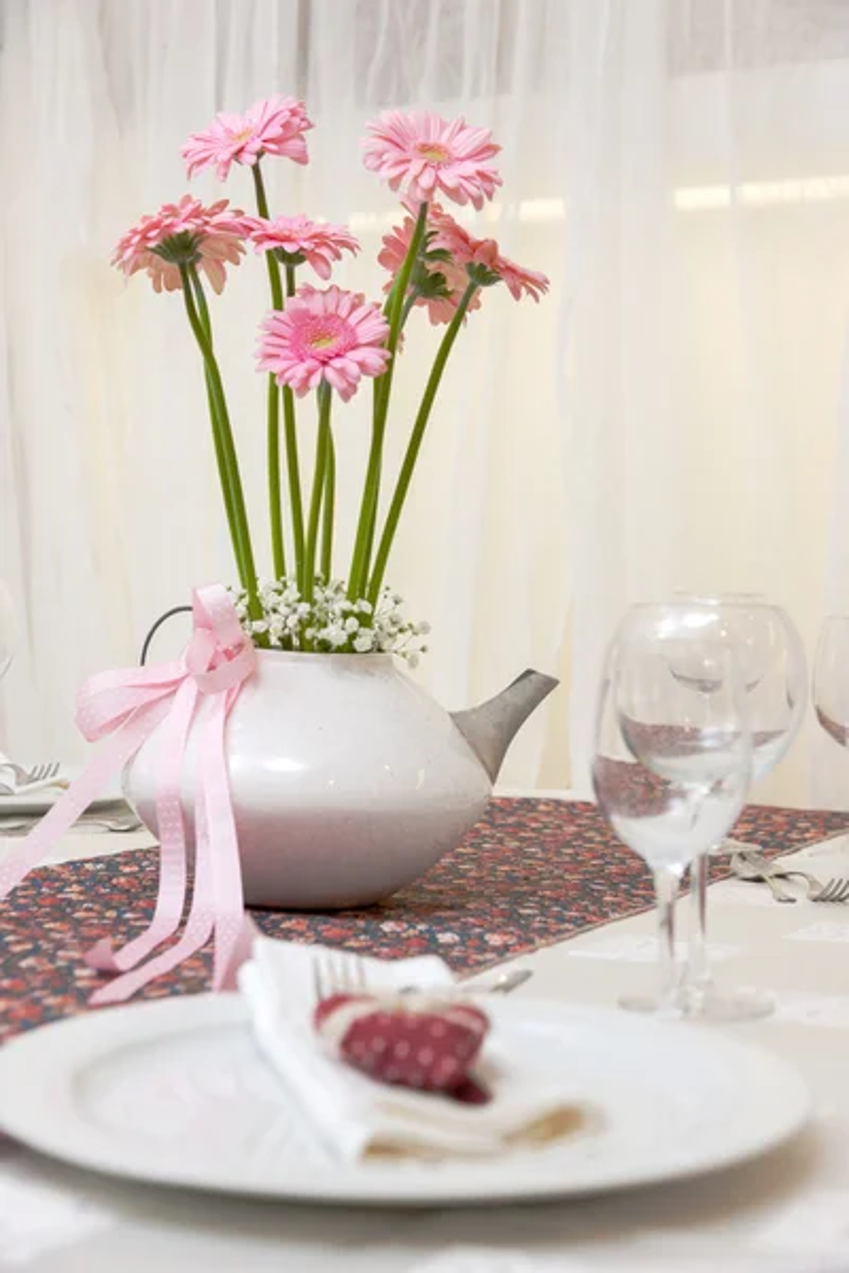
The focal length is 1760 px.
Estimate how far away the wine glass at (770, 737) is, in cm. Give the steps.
Edge pixels: (748, 596), (743, 1019)
True size: about 26.6 cm
Size in the image = sqrt((748 - 743)^2 + (1019 - 596)^2) = 423 px
Distance from the camera = focal length * true size / size in the image = 1760 * 26.6 / 423 = 110.7 cm
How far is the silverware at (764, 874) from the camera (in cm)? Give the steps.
Edge pixels: (729, 859), (796, 897)
True size: about 5.9 cm
Size in the image = sqrt((796 - 729)^2 + (897 - 859)^2) = 77 px
Distance from the camera = focal length * true size / size in the image = 1760 * 5.9 / 77 = 134.9 cm
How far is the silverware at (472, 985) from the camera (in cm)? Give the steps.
Edge pixels: (401, 992), (532, 971)
True size: about 6.7 cm
Size in the image = sqrt((532 - 401)^2 + (992 - 971)^2) = 133 px
Distance from the camera = focal length * true size / size in the image = 1760 * 6.7 / 133 = 88.7 cm
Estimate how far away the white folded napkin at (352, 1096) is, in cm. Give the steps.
Edge pixels: (255, 940), (593, 1122)
True size: about 13.2 cm
Size in the image = sqrt((593 - 255)^2 + (1122 - 940)^2) = 384 px
Distance from the camera = focal length * true size / size in the image = 1760 * 13.2 / 384 = 60.5 cm
